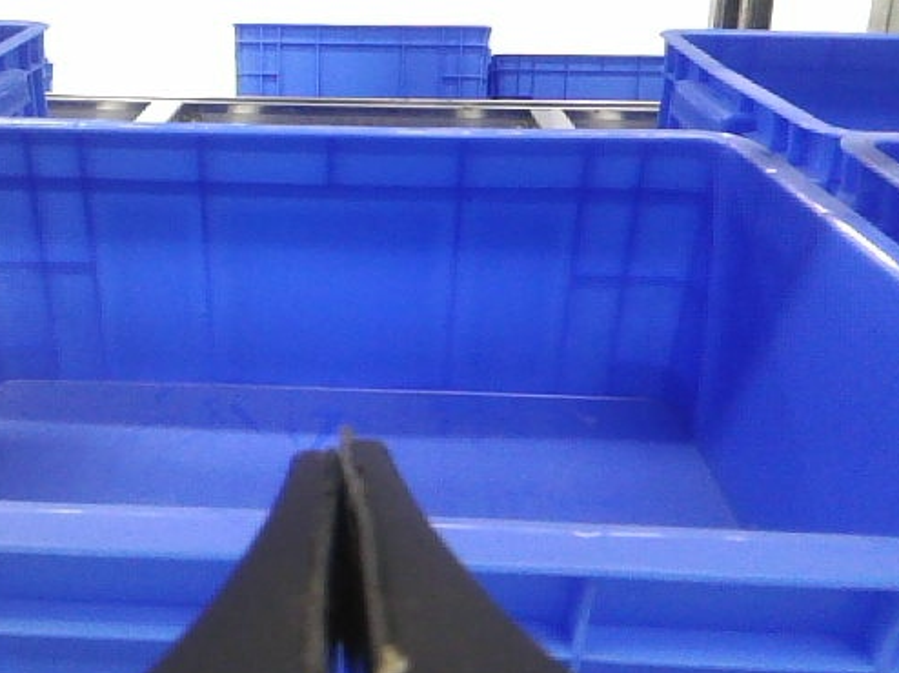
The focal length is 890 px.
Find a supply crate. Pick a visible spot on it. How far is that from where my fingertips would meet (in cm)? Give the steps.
Where the fingertips would meet: pixel (347, 514), depth: about 11.7 cm
Supply crate: pixel (282, 60), depth: about 151.5 cm
Ahead = object depth - fingertip depth = 151.5 - 11.7 = 139.8 cm
Right of the fingertips: about -7.2 cm
Down from the fingertips: about -38.3 cm
Distance = sqrt(ahead^2 + right^2 + down^2) = sqrt(139.8^2 + (-7.2)^2 + (-38.3)^2) = 145.1 cm
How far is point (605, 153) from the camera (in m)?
0.47
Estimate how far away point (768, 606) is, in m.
0.19
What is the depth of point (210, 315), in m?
0.51
